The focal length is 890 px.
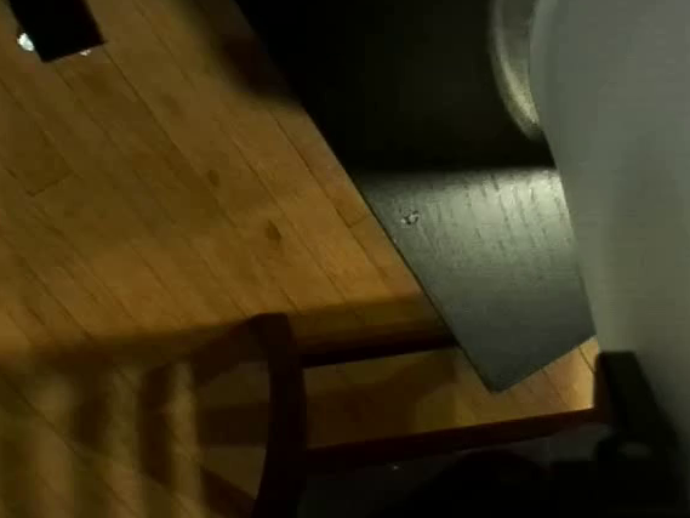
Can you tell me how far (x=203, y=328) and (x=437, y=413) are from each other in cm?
36.3

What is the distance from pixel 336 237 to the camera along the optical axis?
125.1 cm

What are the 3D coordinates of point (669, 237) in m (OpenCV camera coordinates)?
(0.053, -0.004, 0.139)

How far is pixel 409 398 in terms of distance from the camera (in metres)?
1.322

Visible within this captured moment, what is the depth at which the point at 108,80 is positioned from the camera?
1.170 meters

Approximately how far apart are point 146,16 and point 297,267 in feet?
1.213

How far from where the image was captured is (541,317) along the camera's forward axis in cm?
49.9

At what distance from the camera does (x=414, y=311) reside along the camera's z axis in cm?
128.8

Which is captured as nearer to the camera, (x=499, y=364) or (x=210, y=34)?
(x=499, y=364)

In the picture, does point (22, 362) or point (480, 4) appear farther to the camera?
point (22, 362)

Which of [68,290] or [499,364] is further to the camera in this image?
[68,290]

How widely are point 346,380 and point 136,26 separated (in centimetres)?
54.7

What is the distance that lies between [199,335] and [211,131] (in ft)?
0.951

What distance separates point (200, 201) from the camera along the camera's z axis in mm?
1230

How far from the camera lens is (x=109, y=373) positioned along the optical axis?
130.6 cm

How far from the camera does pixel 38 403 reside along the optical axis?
1316 millimetres

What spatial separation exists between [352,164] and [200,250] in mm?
808

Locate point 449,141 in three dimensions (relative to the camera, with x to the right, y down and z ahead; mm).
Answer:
(55, -61, 466)

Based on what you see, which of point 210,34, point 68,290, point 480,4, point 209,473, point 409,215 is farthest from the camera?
point 209,473

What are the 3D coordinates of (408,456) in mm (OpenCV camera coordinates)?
(63, 197, 877)

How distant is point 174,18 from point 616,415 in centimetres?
108.5

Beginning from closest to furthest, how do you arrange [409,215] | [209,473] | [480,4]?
[480,4], [409,215], [209,473]

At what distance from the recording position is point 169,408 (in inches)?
52.34
